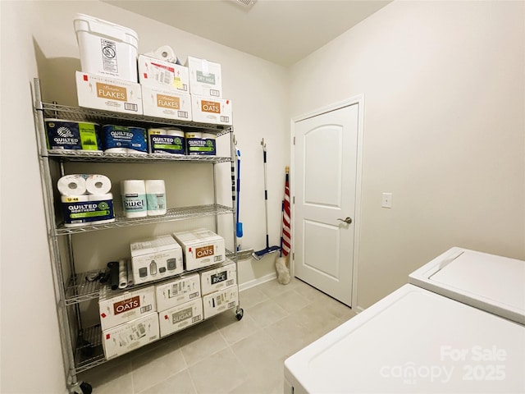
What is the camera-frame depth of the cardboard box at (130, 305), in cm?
134.4
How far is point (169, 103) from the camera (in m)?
1.389
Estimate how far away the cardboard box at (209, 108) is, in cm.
155.9
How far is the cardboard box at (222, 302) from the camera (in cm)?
172.9
